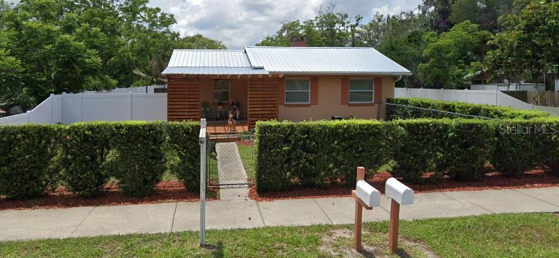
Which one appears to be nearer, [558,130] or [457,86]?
[558,130]

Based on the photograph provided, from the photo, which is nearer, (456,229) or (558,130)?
(456,229)

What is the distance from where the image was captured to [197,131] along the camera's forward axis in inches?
277

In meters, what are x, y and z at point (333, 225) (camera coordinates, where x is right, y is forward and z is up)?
(0.71, 5.63, -1.29)

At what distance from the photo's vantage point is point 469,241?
5035mm

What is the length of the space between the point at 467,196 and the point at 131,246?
5391 millimetres

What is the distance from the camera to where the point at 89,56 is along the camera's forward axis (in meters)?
19.2

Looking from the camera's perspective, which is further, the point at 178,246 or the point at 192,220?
the point at 192,220

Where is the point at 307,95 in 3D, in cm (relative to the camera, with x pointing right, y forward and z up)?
(118, 1816, 144)

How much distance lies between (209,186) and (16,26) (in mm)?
14809

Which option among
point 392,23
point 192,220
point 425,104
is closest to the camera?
point 192,220

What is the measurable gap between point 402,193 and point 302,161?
3.15 m

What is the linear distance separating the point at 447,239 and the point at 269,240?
7.04 ft

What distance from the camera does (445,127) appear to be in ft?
25.9

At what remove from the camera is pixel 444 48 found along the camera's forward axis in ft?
98.9

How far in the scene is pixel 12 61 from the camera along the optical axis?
14719 millimetres

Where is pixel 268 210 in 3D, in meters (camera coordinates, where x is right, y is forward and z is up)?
(-0.17, 6.43, -1.24)

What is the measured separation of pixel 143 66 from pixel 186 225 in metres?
28.9

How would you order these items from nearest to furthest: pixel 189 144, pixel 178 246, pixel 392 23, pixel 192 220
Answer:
pixel 178 246, pixel 192 220, pixel 189 144, pixel 392 23

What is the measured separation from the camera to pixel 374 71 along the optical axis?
17.9 meters

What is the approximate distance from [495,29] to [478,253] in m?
46.9

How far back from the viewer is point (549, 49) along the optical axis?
18.3 meters

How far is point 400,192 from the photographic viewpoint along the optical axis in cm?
438
